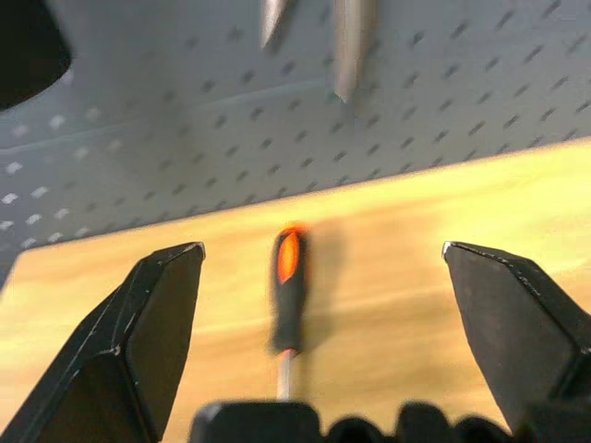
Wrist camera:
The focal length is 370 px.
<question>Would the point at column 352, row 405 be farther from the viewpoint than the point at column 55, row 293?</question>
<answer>nope</answer>
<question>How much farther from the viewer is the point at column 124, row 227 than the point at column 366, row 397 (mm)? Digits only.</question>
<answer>103</answer>
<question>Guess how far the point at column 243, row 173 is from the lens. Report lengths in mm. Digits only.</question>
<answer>258</answer>
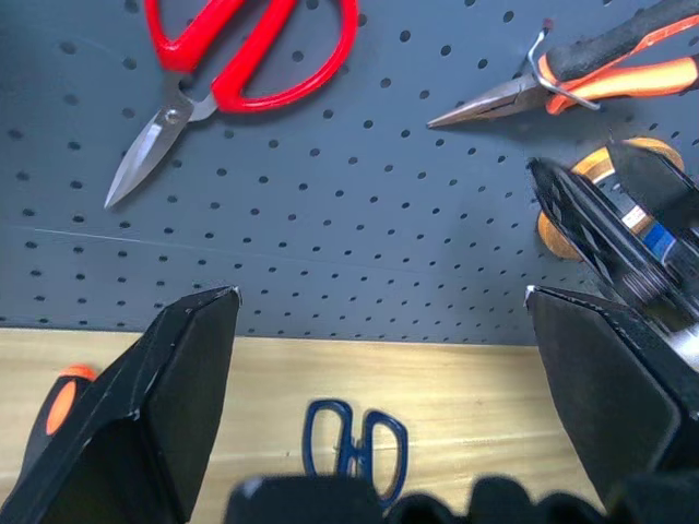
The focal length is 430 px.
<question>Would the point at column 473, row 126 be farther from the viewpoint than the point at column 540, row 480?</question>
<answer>nope</answer>
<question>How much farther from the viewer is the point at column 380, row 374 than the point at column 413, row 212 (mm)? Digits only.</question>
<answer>80</answer>
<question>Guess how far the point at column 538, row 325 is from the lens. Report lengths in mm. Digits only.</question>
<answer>103</answer>
